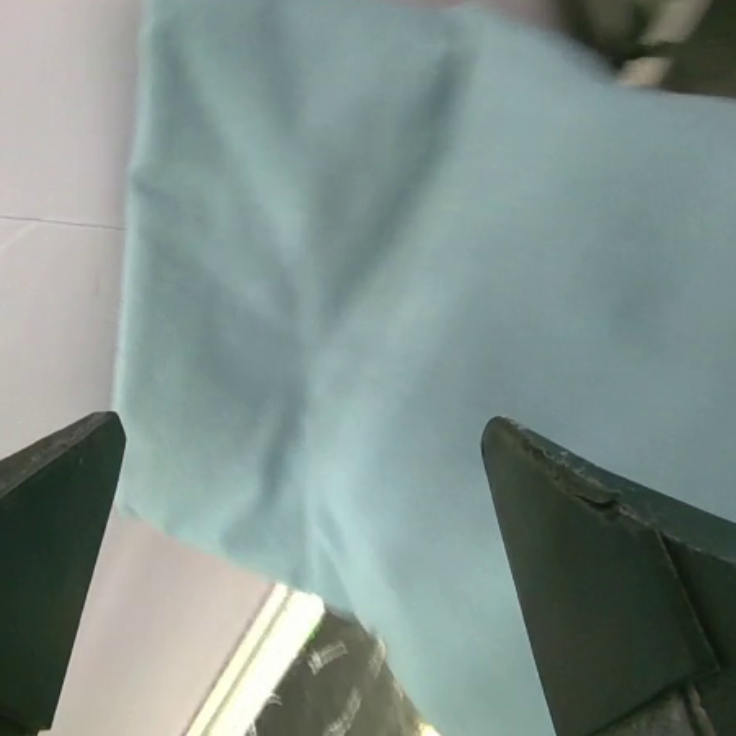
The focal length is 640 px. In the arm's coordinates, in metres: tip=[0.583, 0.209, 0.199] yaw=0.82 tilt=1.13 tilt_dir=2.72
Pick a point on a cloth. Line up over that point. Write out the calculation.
Cloth: pixel (415, 229)
Spot straight below the gripper: (416, 439)
Error right in the image: about 0.005 m
Error up in the image: about 0.065 m
Image right, in the arm's axes = (cos(yaw), sin(yaw)) = (cos(0.82), sin(0.82)) = (0.682, 0.731)
Image up, in the arm's axes = (-sin(yaw), cos(yaw)) = (-0.731, 0.682)
Move = error right * image right + error up * image up = 0.005 * (0.682, 0.731) + 0.065 * (-0.731, 0.682) = (-0.044, 0.048) m
Target = tip + move = (0.583, 0.209) + (-0.044, 0.048) = (0.539, 0.257) m
Distance to move = sqrt((-0.044)^2 + 0.048^2) = 0.065 m
Lined up already (within 0.02 m)? 0.065 >= 0.02, so no
